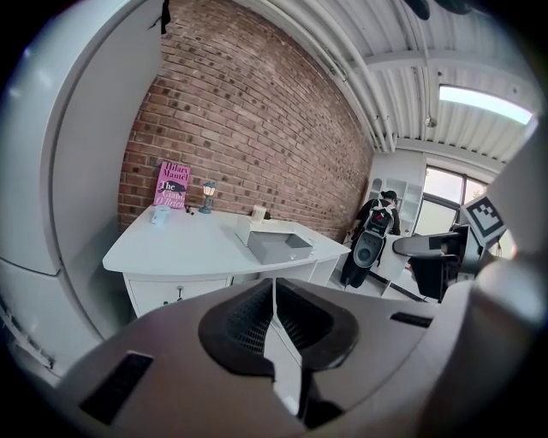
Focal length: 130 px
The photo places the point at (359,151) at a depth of 181cm.
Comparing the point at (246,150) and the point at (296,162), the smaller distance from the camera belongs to the point at (246,150).
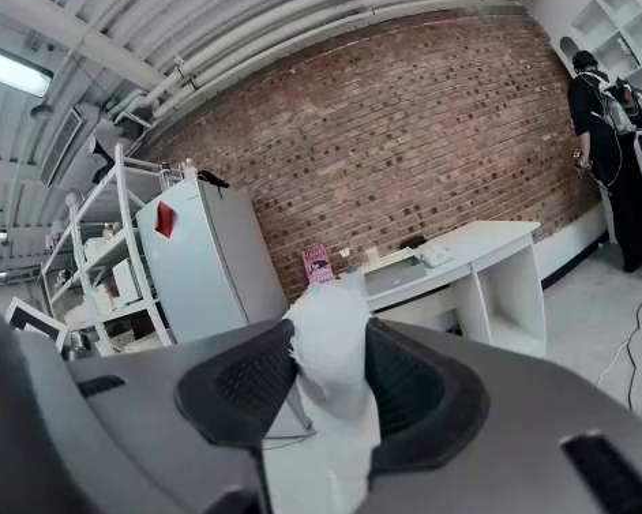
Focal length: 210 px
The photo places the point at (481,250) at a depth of 71cm.
